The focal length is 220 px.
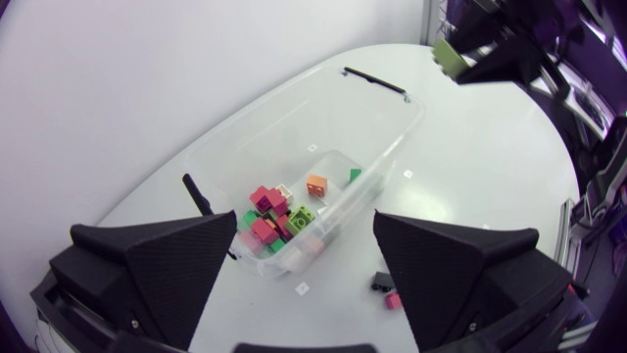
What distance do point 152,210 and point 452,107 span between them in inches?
31.80

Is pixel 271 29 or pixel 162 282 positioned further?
pixel 271 29

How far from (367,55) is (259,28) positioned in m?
0.41

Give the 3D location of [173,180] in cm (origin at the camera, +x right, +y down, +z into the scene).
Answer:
(-31.5, 5.1, 47.0)

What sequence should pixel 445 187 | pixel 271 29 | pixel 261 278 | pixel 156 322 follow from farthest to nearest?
pixel 271 29 > pixel 445 187 > pixel 261 278 > pixel 156 322

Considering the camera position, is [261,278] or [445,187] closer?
[261,278]

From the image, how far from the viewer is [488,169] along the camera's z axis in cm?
36.5

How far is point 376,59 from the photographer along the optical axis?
70.0 centimetres

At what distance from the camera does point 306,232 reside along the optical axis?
0.574ft

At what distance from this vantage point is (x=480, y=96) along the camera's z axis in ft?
1.70

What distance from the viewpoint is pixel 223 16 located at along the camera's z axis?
0.43m

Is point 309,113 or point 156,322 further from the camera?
point 309,113

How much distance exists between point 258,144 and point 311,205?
145 millimetres

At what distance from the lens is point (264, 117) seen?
310 mm

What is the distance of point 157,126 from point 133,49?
203 mm

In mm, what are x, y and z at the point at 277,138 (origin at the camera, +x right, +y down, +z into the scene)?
(-41, -33, 344)

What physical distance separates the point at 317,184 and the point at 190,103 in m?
0.39

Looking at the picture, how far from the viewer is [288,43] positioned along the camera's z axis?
0.61 meters

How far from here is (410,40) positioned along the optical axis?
3.636 feet

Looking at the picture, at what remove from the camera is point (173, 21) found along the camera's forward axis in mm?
355

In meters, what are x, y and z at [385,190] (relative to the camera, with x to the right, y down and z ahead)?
(0.148, 0.056, 0.382)

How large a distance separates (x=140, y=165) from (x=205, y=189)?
0.39 meters

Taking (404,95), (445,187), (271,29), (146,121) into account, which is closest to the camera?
(404,95)
